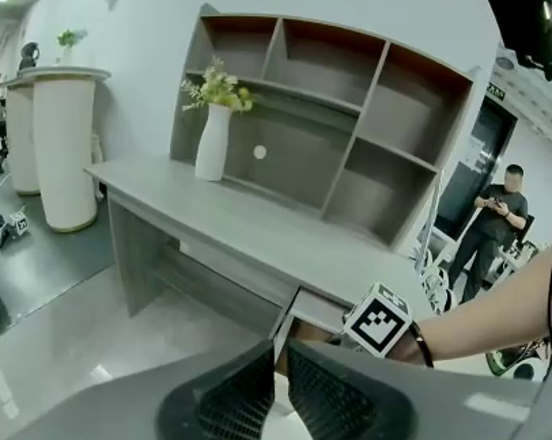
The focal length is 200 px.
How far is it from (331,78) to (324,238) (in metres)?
0.52

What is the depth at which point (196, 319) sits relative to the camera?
0.93m

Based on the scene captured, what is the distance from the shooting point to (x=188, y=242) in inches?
17.04

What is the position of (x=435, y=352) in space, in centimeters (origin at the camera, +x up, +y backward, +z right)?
(-15.8, -18.1, 19.7)

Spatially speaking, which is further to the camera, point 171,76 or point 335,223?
point 171,76

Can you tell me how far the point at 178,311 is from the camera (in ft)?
3.06

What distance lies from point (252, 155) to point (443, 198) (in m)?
3.50

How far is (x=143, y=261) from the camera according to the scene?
2.562 ft

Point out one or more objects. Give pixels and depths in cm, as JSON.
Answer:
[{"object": "drawer", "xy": [306, 314], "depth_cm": 36.3}]

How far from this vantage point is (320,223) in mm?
599

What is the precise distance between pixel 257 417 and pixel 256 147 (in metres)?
0.78

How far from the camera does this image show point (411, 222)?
545 millimetres

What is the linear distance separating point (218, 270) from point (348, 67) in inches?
36.56

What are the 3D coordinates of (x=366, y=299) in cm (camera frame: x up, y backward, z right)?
(-9.9, -23.3, 11.4)

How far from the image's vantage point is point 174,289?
1.04 m

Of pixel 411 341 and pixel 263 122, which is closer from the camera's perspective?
pixel 411 341

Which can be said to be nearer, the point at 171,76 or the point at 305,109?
the point at 305,109

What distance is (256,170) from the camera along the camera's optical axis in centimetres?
78.4
